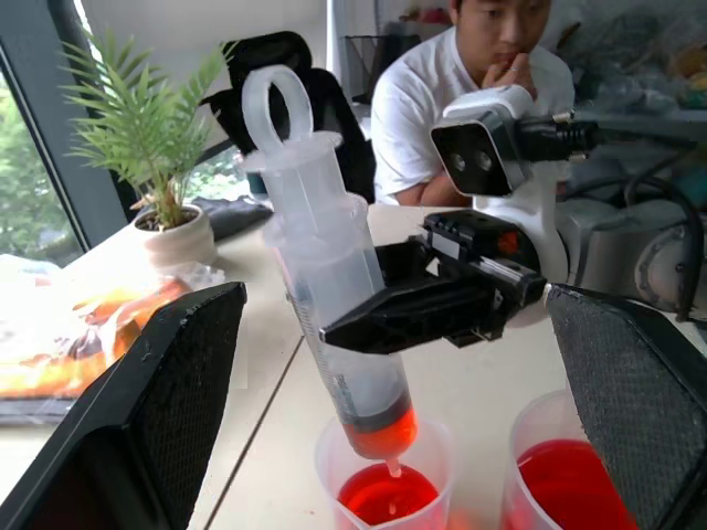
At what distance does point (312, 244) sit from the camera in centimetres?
16.2

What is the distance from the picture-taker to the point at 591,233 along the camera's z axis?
22.4 centimetres

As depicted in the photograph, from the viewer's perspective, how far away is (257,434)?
0.35 meters

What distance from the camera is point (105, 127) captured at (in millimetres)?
482

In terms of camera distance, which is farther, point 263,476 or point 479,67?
point 479,67

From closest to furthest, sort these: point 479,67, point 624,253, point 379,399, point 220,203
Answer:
point 379,399 → point 624,253 → point 220,203 → point 479,67

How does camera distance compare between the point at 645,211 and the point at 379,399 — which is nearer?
the point at 379,399

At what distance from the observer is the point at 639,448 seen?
7.1 cm

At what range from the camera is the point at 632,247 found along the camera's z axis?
0.23 meters

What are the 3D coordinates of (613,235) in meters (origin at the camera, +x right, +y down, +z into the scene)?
(0.136, -0.017, 0.227)

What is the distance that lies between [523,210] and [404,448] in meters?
0.13

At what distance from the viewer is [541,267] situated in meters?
0.21

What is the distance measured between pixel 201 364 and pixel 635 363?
73 millimetres

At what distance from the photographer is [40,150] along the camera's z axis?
102.6 centimetres

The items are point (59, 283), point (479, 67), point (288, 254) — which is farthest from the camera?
point (479, 67)

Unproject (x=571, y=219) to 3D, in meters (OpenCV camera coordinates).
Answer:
(0.111, -0.025, 0.222)

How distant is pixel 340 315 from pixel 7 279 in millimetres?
406

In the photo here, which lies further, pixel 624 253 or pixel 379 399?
pixel 624 253

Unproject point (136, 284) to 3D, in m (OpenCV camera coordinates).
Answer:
(-0.203, 0.015, 0.403)

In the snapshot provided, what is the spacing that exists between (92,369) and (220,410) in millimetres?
319

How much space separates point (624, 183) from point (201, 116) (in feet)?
1.32

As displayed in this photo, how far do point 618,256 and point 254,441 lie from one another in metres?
0.28

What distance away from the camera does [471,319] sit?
183 mm
